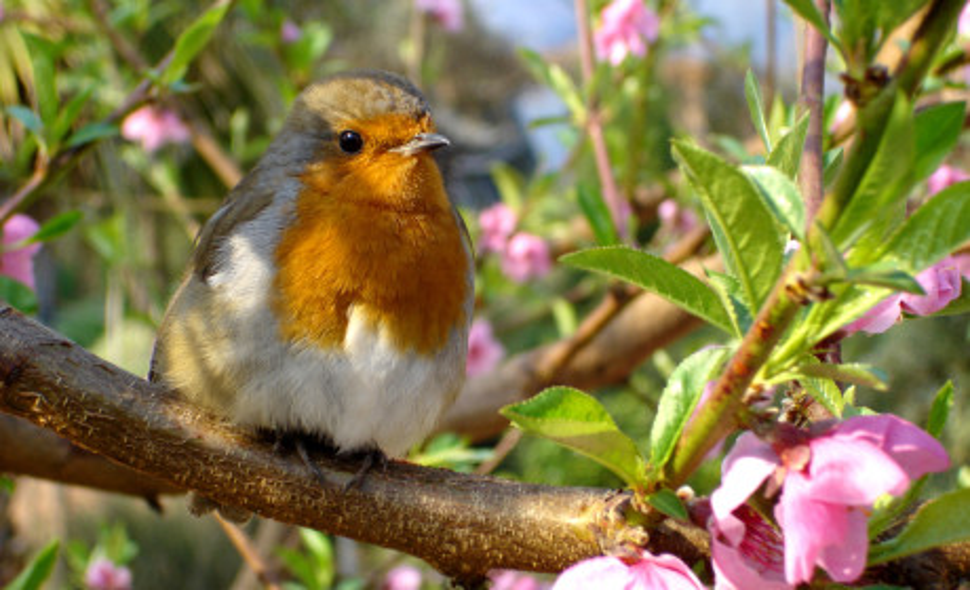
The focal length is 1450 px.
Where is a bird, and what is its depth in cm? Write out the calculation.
Position in the image: (332, 277)
Endpoints: (285, 433), (391, 74)
Span in pixels = sqrt((391 - 285)^2 + (433 - 74)^2) = 374 px
Actual span: about 9.7 cm
Depth = focal length * actual span / span in pixels = 1450 * 9.7 / 374 = 37.6 cm
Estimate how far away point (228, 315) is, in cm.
37.0
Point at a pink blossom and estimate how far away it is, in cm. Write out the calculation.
Position in the image: (154, 127)
Endpoints: (123, 125), (188, 131)
Span in pixels = sqrt((188 - 123)^2 + (131 - 125)^2) = 65 px
Actual span: about 3.2 cm
Depth = focal length * actual span / span in pixels = 1450 * 3.2 / 65 = 71.4 cm
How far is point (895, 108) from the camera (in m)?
0.22
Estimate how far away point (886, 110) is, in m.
0.22
